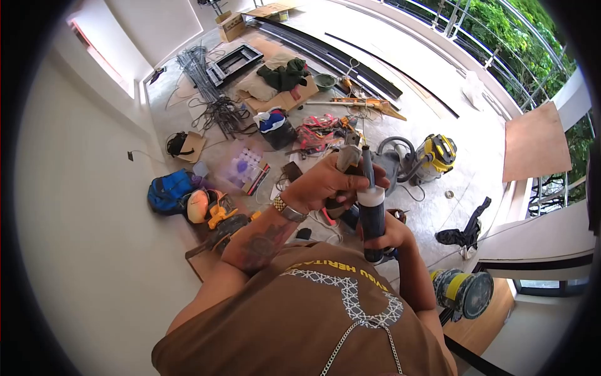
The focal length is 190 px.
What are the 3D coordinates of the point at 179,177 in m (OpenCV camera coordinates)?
(-1.195, -0.086, 1.491)

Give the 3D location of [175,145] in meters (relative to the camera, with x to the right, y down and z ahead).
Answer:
(-1.437, -0.442, 1.685)

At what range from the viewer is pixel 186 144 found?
5.623ft

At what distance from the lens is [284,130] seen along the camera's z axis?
157.7 centimetres

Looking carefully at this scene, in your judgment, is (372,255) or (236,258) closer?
(236,258)

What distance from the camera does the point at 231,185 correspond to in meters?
1.49

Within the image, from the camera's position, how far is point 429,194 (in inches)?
58.68

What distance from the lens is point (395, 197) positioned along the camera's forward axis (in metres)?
1.50

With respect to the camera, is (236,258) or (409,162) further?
(409,162)

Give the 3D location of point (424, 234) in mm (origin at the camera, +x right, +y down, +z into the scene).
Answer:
(997, 409, 1399)

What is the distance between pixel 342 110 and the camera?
1.71 metres

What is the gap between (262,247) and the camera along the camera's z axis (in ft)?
1.13

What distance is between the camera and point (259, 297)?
21.8cm

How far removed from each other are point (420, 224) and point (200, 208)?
5.972 feet

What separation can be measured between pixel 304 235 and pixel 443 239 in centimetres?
122.1

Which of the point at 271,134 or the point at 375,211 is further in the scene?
the point at 271,134

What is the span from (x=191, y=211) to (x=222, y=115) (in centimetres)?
105.1

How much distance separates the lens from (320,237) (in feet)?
4.74

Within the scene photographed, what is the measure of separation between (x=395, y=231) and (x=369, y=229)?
5.9 cm

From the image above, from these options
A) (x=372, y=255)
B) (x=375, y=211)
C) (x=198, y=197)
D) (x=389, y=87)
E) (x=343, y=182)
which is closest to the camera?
(x=343, y=182)

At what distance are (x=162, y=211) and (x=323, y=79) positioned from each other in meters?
1.93

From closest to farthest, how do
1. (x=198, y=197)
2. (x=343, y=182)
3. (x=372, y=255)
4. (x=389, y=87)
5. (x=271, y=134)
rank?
(x=343, y=182), (x=372, y=255), (x=198, y=197), (x=271, y=134), (x=389, y=87)

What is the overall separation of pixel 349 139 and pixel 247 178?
1.19 m
